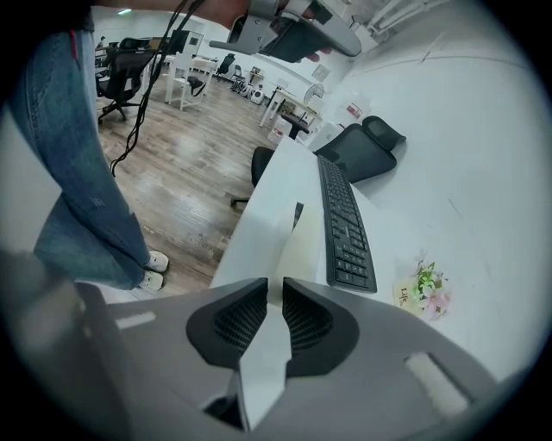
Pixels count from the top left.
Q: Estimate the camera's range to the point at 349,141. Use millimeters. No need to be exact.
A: Depth: 796 mm.
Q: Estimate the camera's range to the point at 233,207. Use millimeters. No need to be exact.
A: Depth: 1043 mm.
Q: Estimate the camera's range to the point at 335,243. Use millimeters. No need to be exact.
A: Depth: 211 mm.
